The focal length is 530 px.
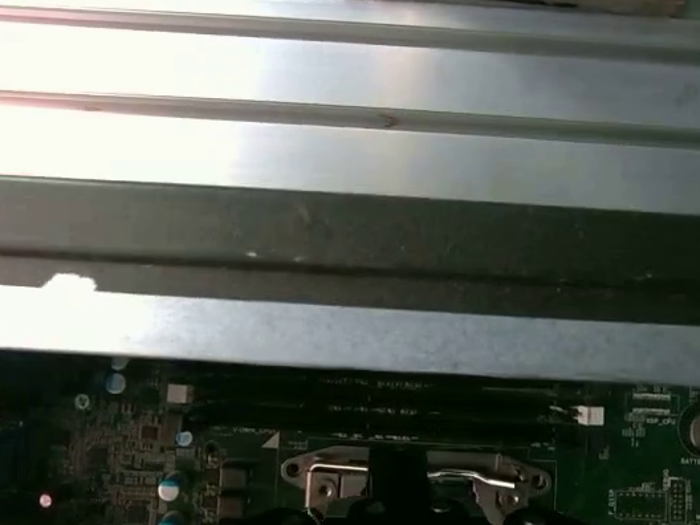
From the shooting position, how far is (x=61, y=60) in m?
0.24

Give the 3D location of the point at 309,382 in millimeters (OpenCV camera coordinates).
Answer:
(-15, 46, 199)

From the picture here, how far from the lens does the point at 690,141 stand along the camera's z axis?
234 millimetres

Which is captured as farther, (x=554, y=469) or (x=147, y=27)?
(x=147, y=27)

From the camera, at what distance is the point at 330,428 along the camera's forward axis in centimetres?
19.9

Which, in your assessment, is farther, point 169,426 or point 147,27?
point 147,27

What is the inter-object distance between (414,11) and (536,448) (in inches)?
7.69

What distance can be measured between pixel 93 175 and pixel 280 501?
158mm

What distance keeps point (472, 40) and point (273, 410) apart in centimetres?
18.3

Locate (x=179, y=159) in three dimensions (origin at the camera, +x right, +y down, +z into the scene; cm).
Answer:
(-7.5, -4.5, 23.4)

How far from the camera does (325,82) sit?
0.24 metres

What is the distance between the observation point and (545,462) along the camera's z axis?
0.651 ft

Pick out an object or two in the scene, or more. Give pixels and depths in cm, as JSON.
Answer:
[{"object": "case wall", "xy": [366, 118], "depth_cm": 24.0}]

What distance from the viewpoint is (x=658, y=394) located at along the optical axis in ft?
0.66

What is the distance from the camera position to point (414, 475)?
13.1 cm

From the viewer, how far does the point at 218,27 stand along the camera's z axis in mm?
241

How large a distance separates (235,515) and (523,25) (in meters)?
0.24
